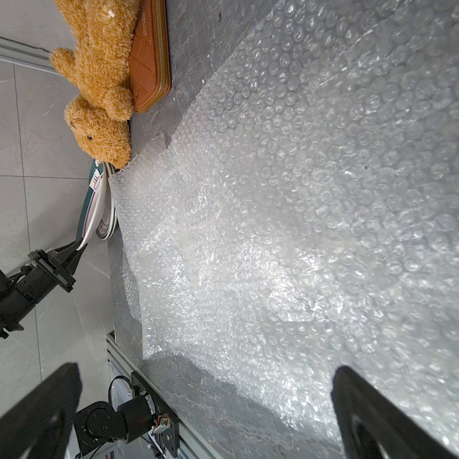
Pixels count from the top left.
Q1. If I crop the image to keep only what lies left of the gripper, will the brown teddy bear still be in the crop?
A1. Yes

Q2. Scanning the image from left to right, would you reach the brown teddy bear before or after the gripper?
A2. Before

